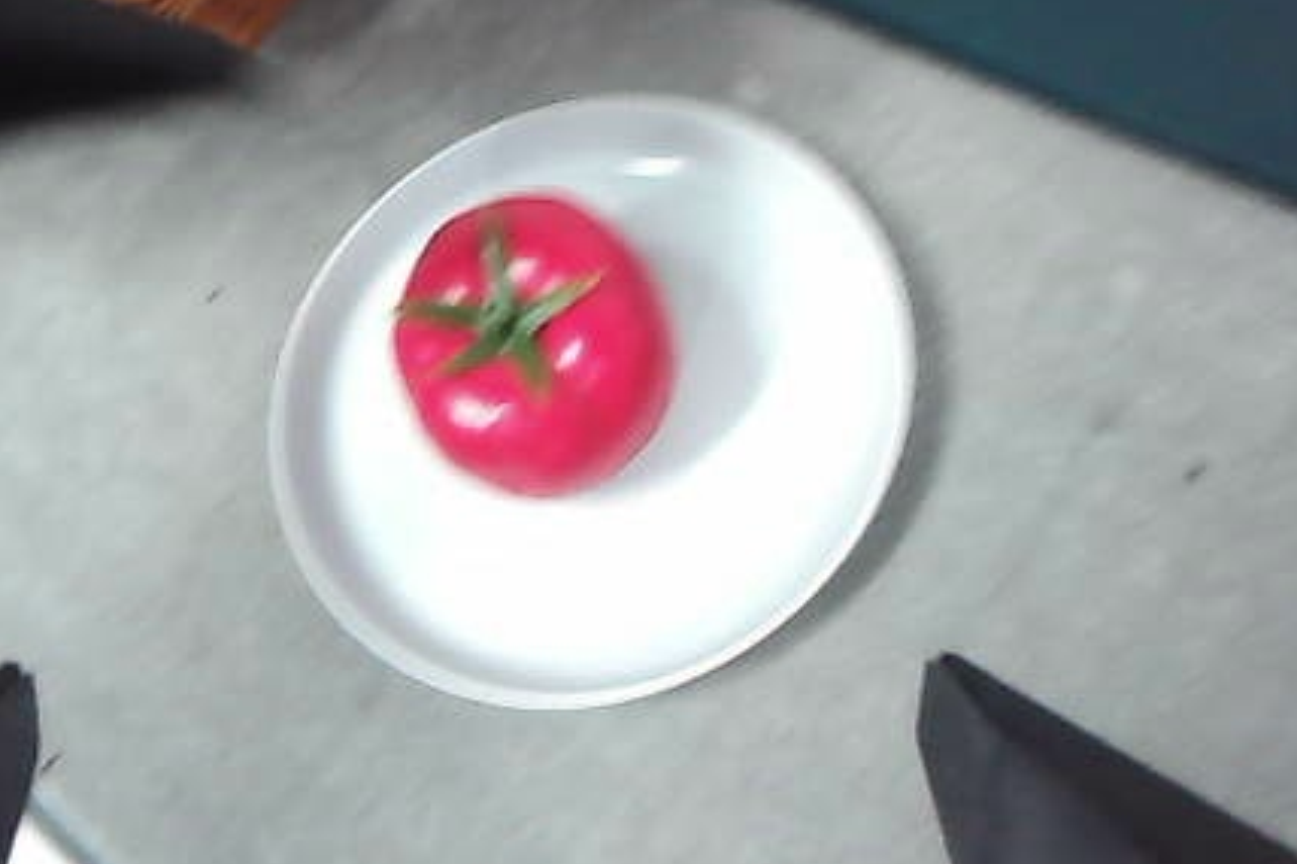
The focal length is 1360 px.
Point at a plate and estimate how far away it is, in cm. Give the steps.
Location: (759, 474)
Edge pixels: (301, 572), (882, 233)
Span in pixels = √((882 - 301)² + (572 - 233)²) = 673 px
Physical span ≈ 18.9 cm
Distance from the camera = focal length · physical span / span in pixels = 1360 · 18.9 / 673 = 38.2 cm
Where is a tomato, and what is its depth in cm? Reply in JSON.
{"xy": [531, 344], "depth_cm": 34.3}
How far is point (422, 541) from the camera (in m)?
0.398
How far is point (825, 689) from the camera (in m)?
0.351
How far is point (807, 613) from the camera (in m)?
0.360
